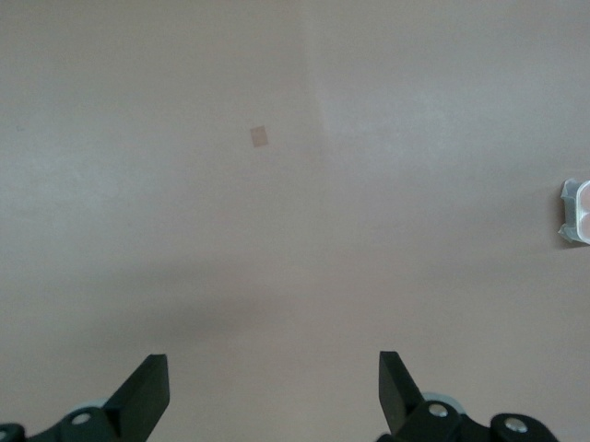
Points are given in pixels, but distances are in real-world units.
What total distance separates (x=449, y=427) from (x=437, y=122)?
21.46 inches

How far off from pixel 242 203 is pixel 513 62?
1.574 ft

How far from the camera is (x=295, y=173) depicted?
1.858ft

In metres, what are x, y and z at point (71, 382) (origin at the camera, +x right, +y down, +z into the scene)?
(-0.379, 0.264, 0.593)

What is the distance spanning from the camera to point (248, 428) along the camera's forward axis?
60.7 cm

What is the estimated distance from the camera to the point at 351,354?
597 millimetres

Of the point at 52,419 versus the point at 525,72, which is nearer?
the point at 525,72

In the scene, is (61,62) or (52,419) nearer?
(61,62)

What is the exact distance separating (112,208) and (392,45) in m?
0.51

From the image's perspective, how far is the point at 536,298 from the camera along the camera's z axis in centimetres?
59.4

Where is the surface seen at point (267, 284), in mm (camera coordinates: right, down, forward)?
(-49, 98, 583)

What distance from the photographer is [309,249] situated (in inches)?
22.77

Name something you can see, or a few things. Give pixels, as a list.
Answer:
- box (577, 212)

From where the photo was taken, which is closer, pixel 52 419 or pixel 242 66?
pixel 242 66

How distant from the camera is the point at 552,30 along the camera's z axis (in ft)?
1.81

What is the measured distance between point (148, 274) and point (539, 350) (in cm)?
66.8

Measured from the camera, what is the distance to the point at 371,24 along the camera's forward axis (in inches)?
21.48

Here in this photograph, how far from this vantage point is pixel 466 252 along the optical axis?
1.917 feet
